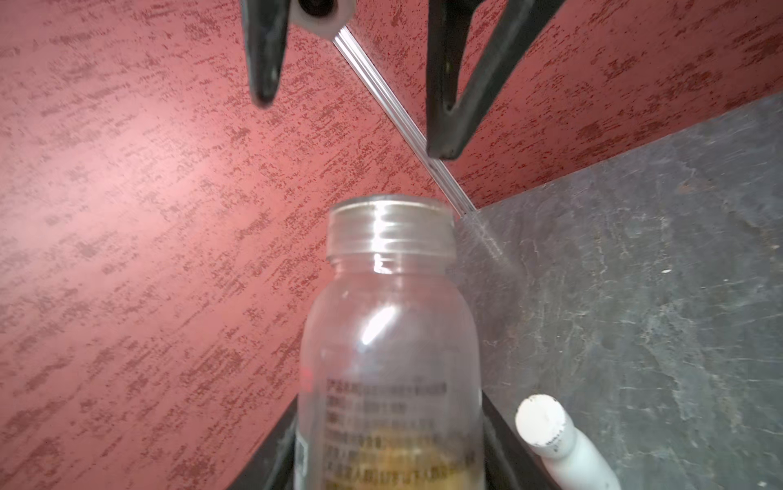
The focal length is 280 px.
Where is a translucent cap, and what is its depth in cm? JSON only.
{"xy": [376, 223], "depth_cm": 6.9}
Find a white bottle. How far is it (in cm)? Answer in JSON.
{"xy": [577, 466], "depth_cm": 16.8}
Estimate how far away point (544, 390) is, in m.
0.263
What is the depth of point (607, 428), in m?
0.209
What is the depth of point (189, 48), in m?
0.504
